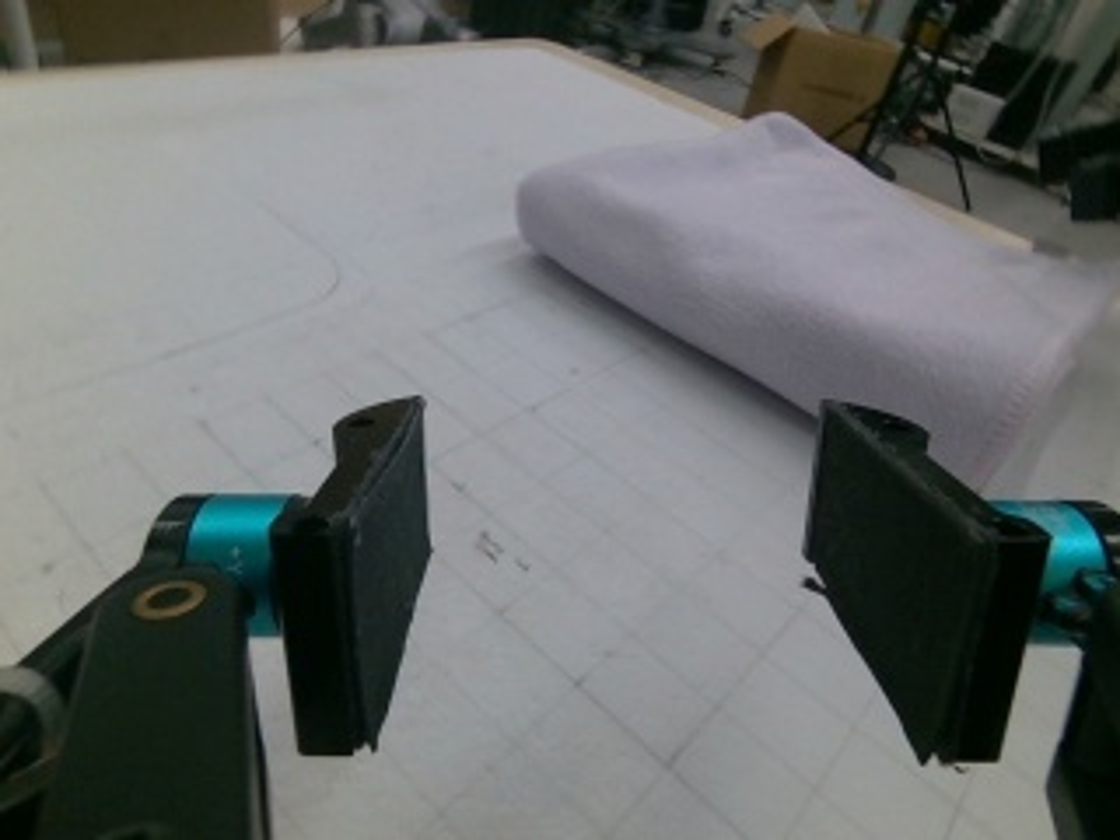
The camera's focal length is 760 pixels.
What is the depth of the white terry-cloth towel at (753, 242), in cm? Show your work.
Physical size ≈ 17.9 cm
Endpoints: (575, 161), (1059, 382)
Size in pixels = √((1059 − 575)² + (382 − 161)²) = 532 px
Depth = focal length × physical size ÷ size in pixels = 760 × 17.9 ÷ 532 = 25.6 cm
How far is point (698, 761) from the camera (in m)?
0.154
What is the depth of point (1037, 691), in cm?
18.3
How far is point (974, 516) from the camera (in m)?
0.072
